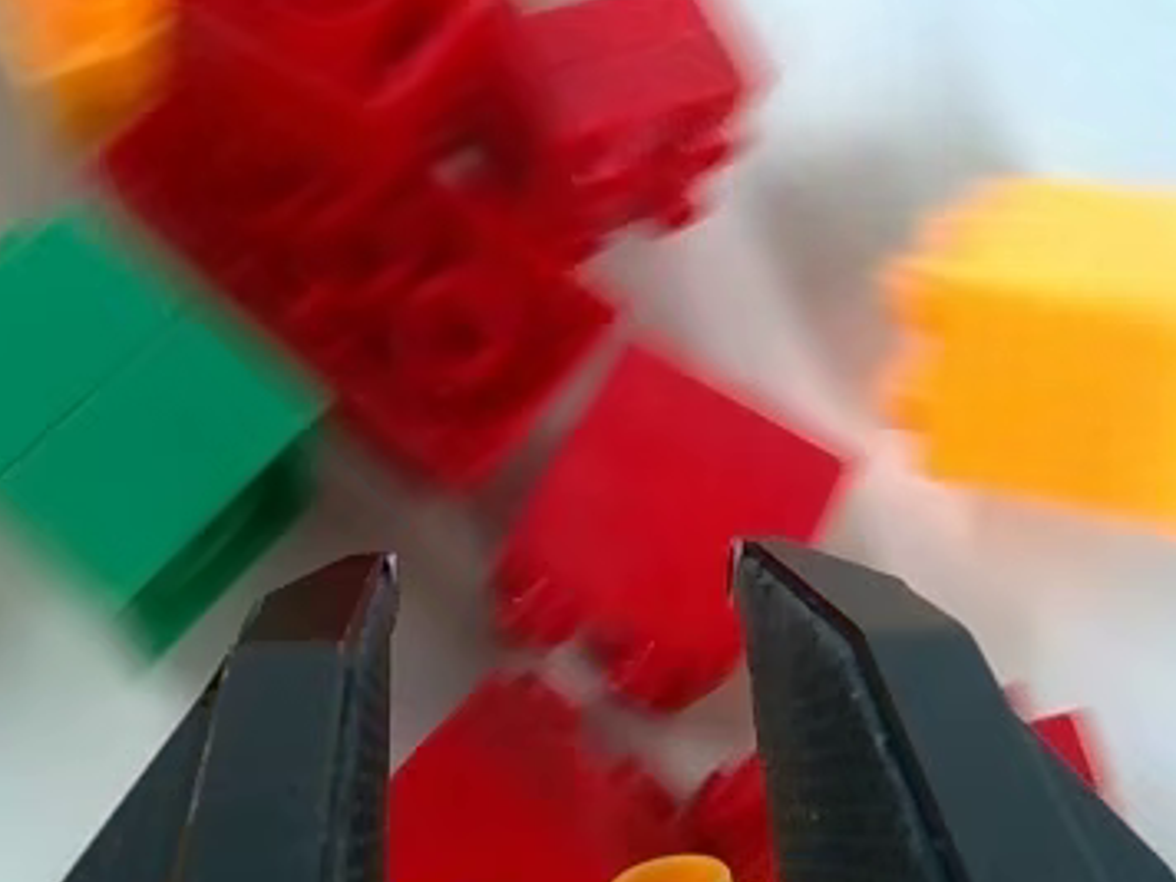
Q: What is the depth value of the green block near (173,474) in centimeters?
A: About 13.5 cm
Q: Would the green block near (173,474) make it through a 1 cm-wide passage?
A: No
